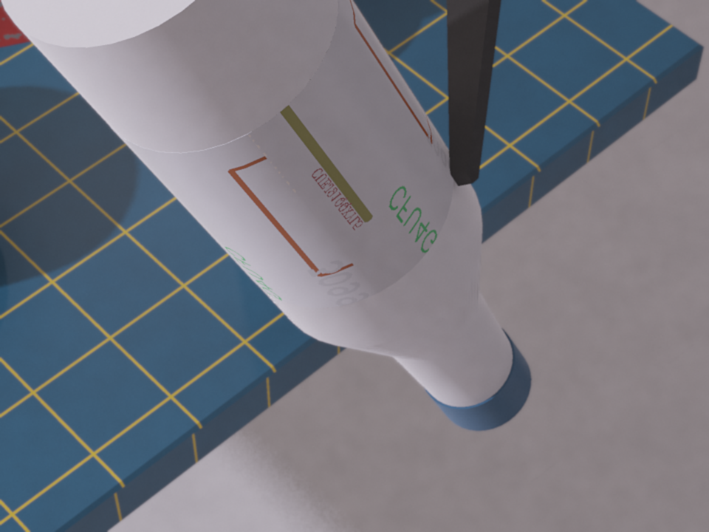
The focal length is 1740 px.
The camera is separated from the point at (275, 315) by 83.6 centimeters.
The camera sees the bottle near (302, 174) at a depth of 38.3 centimeters.
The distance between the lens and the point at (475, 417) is 52.2 centimeters.
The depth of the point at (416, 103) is 42.1 centimeters.
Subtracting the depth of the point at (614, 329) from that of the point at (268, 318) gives -88.3 centimeters.
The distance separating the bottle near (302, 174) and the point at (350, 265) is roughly 3.9 centimeters.
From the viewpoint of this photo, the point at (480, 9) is 45.2 centimeters away.
